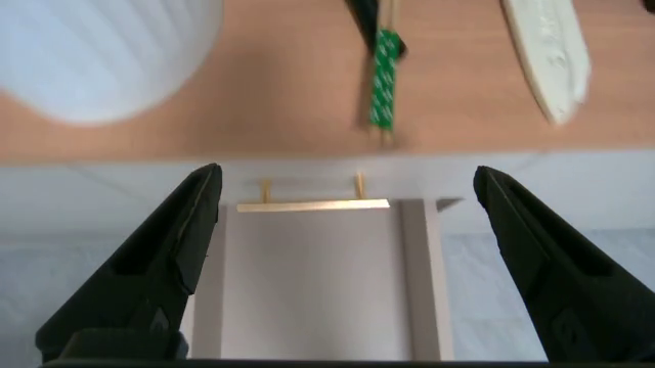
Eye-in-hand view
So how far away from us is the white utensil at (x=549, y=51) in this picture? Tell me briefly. Close to 243 millimeters.
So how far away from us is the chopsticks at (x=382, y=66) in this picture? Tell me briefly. Close to 233 millimeters.
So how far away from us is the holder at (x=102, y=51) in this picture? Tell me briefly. Close to 165 millimeters.
